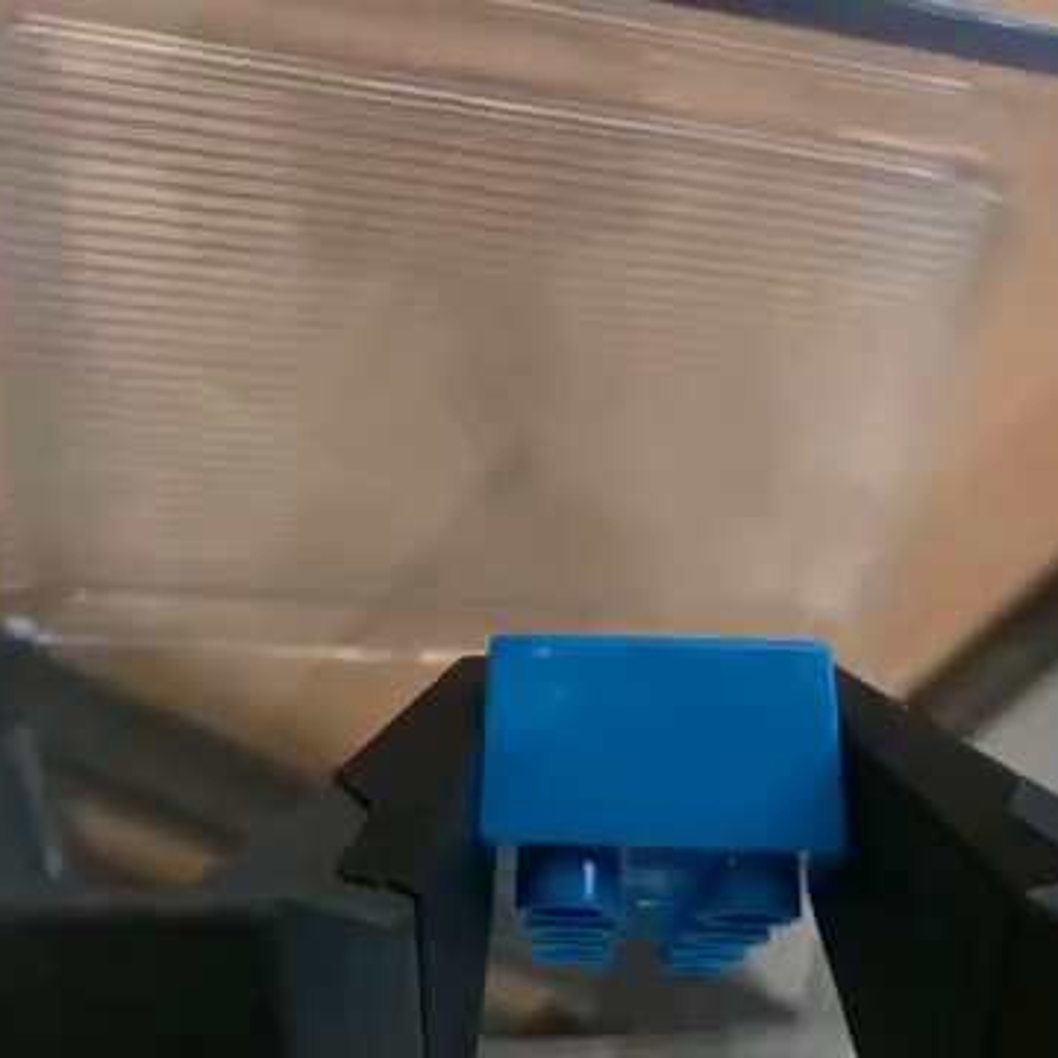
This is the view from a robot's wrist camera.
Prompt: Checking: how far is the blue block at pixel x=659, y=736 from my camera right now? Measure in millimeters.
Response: approximately 80 millimeters

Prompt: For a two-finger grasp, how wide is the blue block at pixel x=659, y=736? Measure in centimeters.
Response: approximately 2 centimeters

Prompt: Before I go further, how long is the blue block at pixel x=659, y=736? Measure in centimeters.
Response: approximately 3 centimeters

